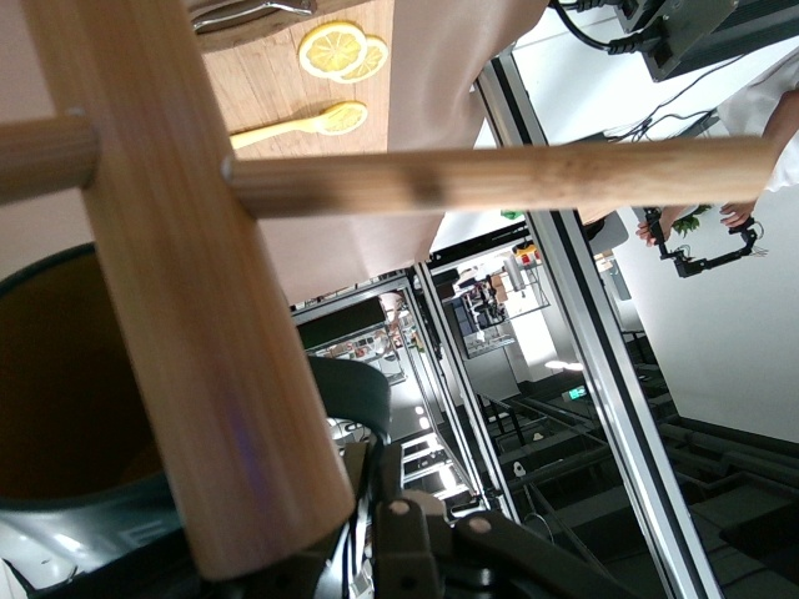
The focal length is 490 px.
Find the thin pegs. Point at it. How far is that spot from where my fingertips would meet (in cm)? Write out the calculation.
Where the fingertips would meet: pixel (372, 487), depth ≈ 16.4 cm
Thin pegs: pixel (499, 175), depth ≈ 7.1 cm
Forward = object depth − fingertip depth = 7.1 − 16.4 = -9.3 cm
Right of the fingertips ≈ 2.5 cm
Down from the fingertips ≈ -8.1 cm
Total distance = √(forward² + right² + down²) = √((-9.3)² + 2.5² + (-8.1)²) = 12.6 cm
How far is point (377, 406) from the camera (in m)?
0.137
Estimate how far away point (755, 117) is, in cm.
155.5
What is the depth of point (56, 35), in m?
0.069
